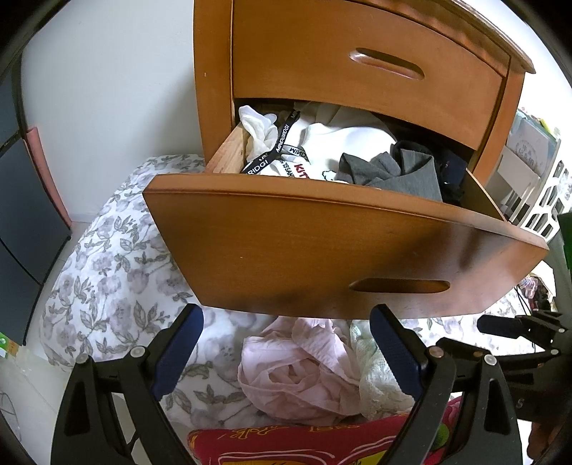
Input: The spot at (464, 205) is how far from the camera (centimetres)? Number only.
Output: 25
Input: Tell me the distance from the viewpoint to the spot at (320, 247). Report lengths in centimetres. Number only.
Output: 13
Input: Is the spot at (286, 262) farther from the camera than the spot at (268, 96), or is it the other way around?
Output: spot at (268, 96)
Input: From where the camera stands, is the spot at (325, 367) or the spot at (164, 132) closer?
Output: spot at (325, 367)
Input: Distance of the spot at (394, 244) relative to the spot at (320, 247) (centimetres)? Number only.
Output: 5
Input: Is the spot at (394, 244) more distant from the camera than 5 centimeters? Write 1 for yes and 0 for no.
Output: 1
